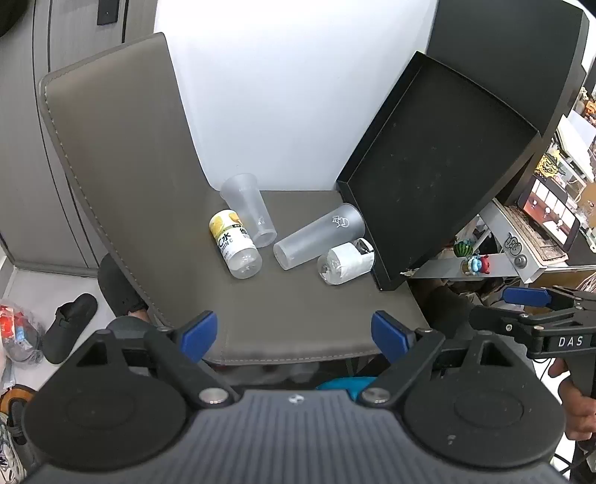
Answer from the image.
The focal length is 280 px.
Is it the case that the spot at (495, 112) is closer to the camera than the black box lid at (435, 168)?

yes

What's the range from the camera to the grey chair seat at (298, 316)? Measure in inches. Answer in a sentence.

The picture puts the grey chair seat at (298, 316) at a depth of 18.5 inches.

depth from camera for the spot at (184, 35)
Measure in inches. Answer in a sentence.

Looking through the camera, the spot at (184, 35) is about 15.2 inches away.

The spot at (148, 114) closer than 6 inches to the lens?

no

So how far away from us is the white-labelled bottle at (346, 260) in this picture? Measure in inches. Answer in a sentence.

The depth of the white-labelled bottle at (346, 260) is 19.6 inches.

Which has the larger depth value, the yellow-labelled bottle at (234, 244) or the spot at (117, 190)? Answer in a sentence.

Of the pair the yellow-labelled bottle at (234, 244) and the spot at (117, 190), the one farther out is the yellow-labelled bottle at (234, 244).

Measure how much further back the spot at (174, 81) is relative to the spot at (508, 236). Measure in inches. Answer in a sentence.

With the spot at (508, 236) set to zero depth, the spot at (174, 81) sits at 2.1 inches.

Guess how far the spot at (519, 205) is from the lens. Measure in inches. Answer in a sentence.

In this image, the depth of the spot at (519, 205) is roughly 14.7 inches.

